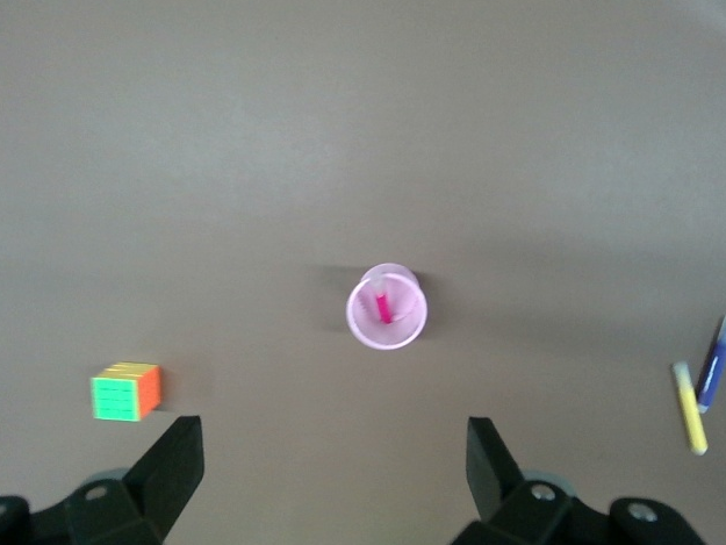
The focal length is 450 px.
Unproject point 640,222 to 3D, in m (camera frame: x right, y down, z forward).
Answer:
(0.355, -0.064, 0.571)

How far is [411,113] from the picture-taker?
22.41 inches

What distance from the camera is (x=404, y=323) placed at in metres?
0.57

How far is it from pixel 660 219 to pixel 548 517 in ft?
1.95

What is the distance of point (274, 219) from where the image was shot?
60.4 cm

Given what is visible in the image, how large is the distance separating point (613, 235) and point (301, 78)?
17.62 inches

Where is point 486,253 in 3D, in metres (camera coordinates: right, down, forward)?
(0.162, -0.024, 0.591)

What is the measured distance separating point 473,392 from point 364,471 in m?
0.20

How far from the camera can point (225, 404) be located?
654mm

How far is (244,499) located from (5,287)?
46.9cm

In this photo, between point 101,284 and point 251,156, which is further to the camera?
point 101,284

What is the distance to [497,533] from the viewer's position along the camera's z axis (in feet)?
0.28

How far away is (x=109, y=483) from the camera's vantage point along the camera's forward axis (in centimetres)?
10.8

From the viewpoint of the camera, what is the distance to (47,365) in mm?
665

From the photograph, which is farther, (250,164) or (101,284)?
(101,284)

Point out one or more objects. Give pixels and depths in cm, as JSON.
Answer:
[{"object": "coloured puzzle cube", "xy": [127, 391], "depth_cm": 59.8}]

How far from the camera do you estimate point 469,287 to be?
0.60 m
